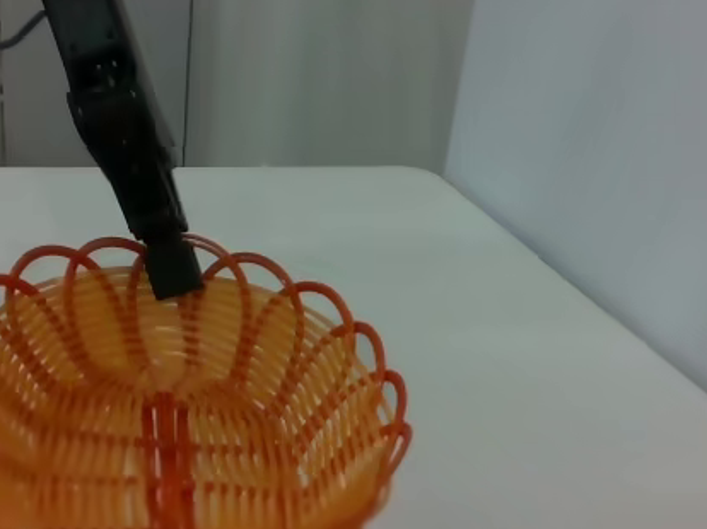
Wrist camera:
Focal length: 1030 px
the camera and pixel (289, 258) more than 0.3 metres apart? Yep.
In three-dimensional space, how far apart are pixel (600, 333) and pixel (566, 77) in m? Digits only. 0.197
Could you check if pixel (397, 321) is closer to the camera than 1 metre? Yep.
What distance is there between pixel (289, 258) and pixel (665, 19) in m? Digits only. 0.290
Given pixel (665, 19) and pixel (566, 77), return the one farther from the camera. pixel (566, 77)
